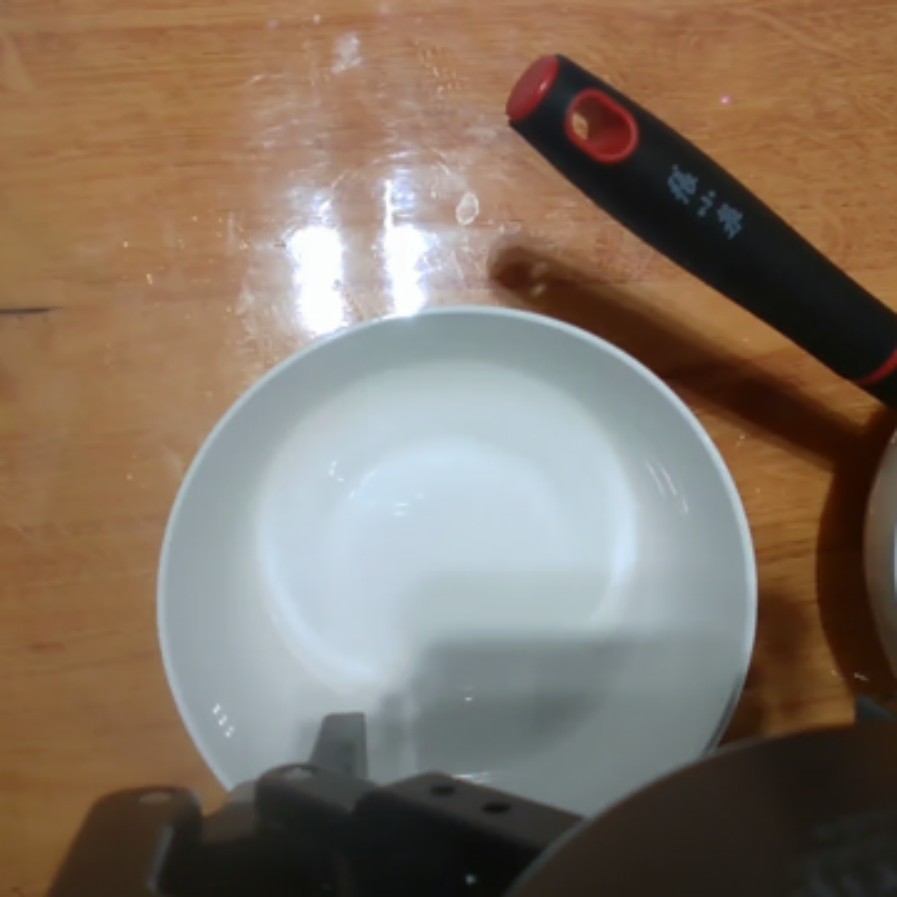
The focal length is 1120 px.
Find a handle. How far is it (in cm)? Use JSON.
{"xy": [654, 183], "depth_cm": 27.7}
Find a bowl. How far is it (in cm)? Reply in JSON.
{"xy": [454, 561], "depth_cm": 41.8}
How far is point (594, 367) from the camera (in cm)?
36.1
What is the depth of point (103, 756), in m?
0.43
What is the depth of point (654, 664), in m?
0.39
